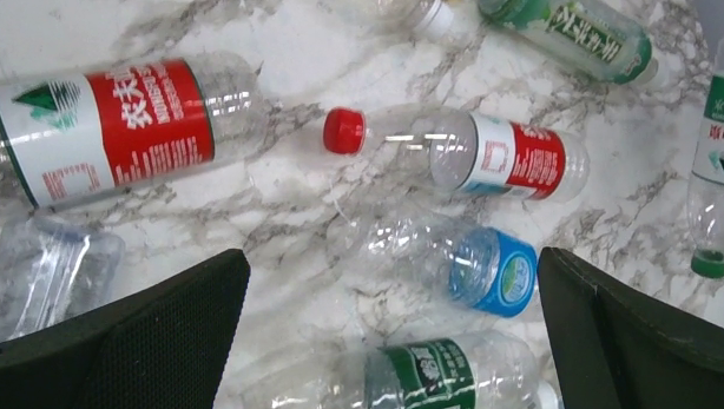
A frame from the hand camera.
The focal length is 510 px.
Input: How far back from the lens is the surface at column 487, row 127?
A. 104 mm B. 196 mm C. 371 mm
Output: C.
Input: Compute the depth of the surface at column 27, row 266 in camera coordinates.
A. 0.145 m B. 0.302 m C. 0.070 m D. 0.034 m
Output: B.
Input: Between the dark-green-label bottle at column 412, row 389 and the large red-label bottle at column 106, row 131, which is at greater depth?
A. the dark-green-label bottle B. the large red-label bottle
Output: A.
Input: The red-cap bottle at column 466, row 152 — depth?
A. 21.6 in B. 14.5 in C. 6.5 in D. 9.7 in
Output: B.
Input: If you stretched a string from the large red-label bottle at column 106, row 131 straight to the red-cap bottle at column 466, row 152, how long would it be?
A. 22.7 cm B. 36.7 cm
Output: A.
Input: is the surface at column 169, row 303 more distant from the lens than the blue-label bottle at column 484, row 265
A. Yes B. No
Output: B.
